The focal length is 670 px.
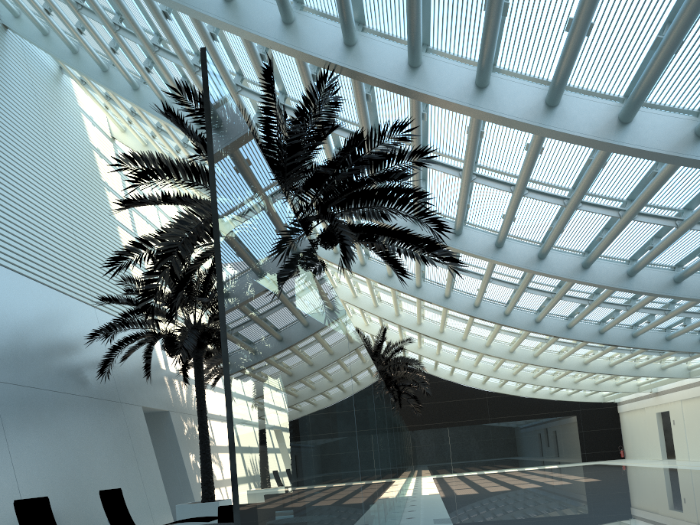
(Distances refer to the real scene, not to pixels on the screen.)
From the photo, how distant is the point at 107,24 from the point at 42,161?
4.79 metres

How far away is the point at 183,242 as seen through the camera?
9291 mm

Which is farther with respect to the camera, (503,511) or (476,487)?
(476,487)

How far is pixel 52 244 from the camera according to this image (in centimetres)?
1584

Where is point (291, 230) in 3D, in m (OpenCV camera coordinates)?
(-0.30, -0.16, 3.56)

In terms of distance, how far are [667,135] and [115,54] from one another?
1200 centimetres

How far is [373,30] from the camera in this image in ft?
33.1

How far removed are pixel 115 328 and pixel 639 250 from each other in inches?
446

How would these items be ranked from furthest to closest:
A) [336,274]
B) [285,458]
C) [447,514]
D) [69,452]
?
[336,274], [447,514], [69,452], [285,458]

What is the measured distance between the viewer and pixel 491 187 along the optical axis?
1255cm

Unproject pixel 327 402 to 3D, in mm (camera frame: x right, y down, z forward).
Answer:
(-142, 858, 4068)

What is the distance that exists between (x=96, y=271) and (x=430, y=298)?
32.5 feet

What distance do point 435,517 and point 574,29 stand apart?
363 inches

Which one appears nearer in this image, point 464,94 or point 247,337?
point 247,337

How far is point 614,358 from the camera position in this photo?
26360mm

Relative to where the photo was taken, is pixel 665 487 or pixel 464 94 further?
pixel 665 487

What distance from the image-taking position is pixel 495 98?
375 inches

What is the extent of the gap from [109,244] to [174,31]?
8072 millimetres

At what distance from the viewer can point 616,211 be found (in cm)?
1216

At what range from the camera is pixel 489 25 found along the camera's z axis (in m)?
8.35

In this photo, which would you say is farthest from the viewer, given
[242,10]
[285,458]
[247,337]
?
[242,10]

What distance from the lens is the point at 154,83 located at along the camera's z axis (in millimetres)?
16122

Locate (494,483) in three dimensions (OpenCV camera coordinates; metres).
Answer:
(5.48, 8.22, 24.19)
